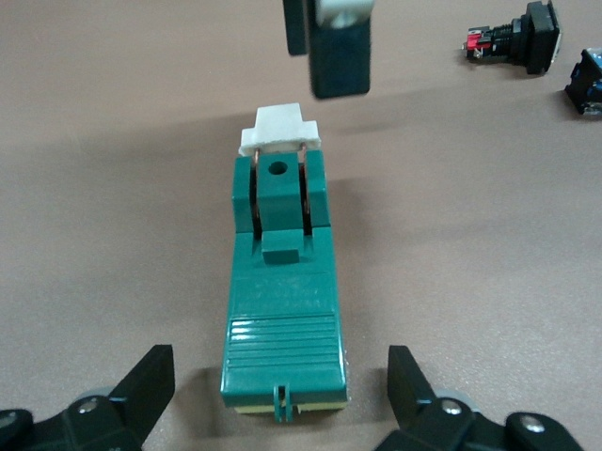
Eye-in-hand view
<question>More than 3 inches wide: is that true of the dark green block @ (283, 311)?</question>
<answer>Nope.</answer>
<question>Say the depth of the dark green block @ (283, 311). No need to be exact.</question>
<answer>13 centimetres.</answer>
